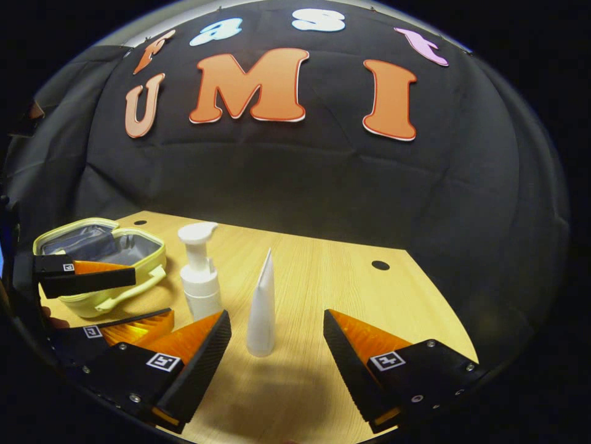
Of point (330, 277) and point (233, 165), the shallower in depth is point (330, 277).
The real-world distance between point (233, 165) and point (330, 277) is approximately 42.6 centimeters.
The range from the camera to point (371, 126) is 42.6 centimeters.
